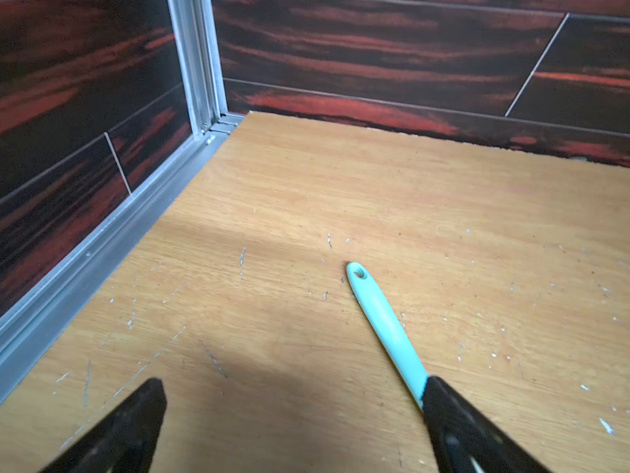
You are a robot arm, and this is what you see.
From the camera, how far is the handle (metres)? Roughly is fine. -> 0.20 m
With respect to the gripper, is the handle located on the left or on the right? -> Right
